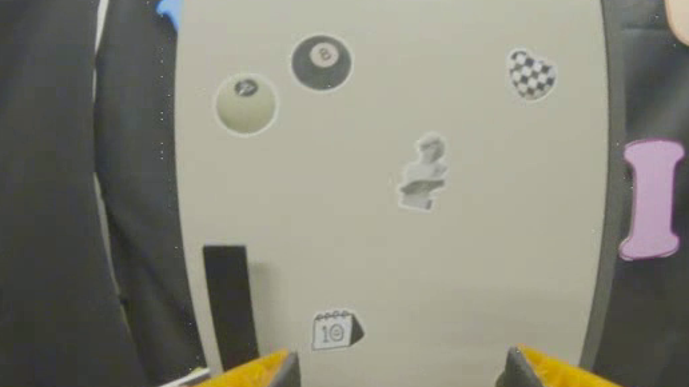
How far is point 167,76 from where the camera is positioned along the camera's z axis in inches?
44.15

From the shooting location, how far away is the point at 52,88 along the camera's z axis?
0.88 meters

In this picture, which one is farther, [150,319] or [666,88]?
[150,319]

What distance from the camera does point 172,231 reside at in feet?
3.81

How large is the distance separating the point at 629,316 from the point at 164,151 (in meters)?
1.35

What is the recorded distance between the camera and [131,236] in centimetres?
118.5

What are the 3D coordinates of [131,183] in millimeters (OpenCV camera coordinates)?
(-622, -35, 1170)

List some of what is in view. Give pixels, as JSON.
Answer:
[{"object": "closed shoe cabinet door", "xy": [390, 195]}]

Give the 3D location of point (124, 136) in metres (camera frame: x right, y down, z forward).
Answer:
(-0.644, -0.189, 1.157)

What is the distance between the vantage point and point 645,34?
31.35 inches

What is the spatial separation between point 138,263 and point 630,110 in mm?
1400

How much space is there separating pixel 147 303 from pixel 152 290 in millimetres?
58

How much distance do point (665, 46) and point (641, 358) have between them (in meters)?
0.95

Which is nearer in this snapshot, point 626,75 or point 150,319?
point 626,75

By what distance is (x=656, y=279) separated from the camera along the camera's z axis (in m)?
0.88

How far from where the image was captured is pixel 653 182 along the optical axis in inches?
33.42

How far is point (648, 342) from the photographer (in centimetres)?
91.0
